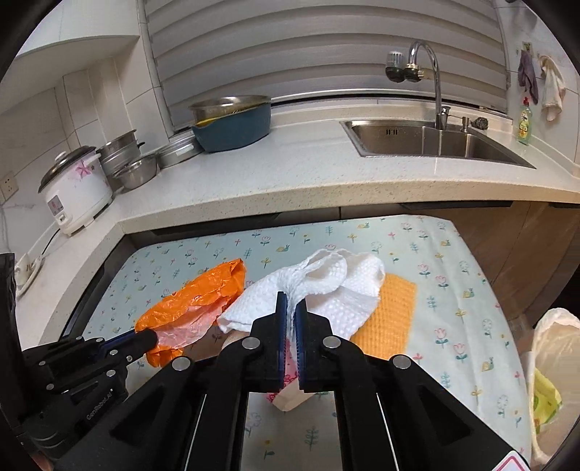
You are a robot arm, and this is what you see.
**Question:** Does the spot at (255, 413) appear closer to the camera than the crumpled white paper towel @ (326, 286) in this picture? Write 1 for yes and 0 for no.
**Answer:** 0

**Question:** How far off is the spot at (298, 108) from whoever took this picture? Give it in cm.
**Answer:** approximately 76.0 cm

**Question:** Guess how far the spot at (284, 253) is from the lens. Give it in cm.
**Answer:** approximately 34.1 cm

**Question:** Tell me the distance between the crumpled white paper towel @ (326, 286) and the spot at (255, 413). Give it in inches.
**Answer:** approximately 6.0 in

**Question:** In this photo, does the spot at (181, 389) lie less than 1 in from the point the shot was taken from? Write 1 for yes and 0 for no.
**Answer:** 0

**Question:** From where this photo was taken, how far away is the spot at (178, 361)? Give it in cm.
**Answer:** approximately 6.7 cm

